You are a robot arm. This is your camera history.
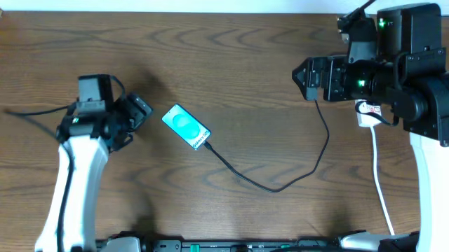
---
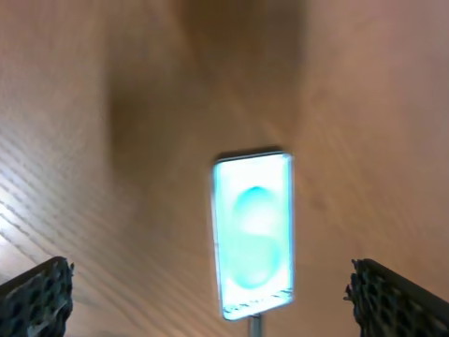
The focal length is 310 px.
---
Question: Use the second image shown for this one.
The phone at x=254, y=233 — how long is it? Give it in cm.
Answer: 15.2

